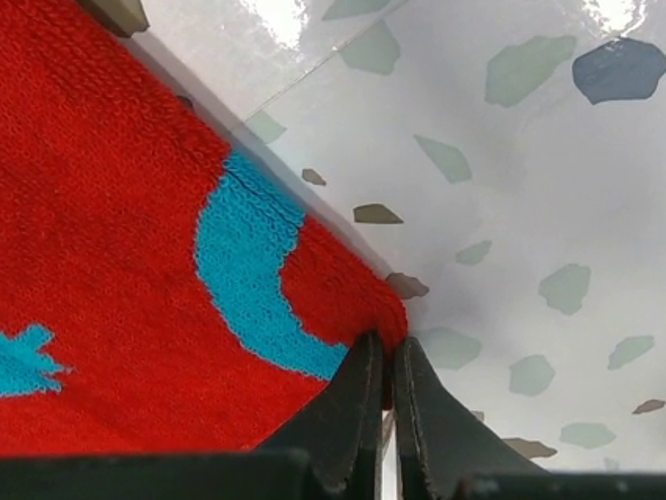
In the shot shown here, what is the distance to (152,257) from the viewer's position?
13.3 centimetres

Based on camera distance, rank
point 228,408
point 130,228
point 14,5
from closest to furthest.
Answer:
1. point 14,5
2. point 130,228
3. point 228,408

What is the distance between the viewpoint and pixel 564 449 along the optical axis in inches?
6.74

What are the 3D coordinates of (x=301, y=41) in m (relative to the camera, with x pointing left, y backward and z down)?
(0.005, -0.106, -0.035)

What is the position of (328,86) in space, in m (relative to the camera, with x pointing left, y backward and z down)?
(0.001, -0.110, -0.029)

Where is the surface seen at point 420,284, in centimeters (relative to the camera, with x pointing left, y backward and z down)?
(-2.0, -13.7, 0.8)

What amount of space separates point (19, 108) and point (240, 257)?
4.8 centimetres

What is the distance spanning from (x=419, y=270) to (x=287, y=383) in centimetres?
4.5

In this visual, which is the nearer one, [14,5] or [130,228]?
[14,5]

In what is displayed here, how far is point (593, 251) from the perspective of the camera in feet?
0.414

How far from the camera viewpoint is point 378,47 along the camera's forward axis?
10.5cm

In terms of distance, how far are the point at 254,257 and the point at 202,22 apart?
47 mm

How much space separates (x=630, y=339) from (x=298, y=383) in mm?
81

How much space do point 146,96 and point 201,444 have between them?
100 millimetres

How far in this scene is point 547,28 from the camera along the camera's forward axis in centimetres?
9.9

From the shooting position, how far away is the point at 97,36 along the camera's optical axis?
0.352ft

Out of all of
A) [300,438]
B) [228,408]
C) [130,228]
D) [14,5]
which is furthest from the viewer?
[228,408]

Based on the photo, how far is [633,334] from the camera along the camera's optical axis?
0.460 feet

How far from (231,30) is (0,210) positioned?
0.203 ft

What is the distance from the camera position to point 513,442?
17.1 centimetres

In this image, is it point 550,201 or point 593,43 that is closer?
point 593,43

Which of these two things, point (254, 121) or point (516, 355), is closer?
point (254, 121)

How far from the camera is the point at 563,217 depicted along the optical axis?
12.2 cm
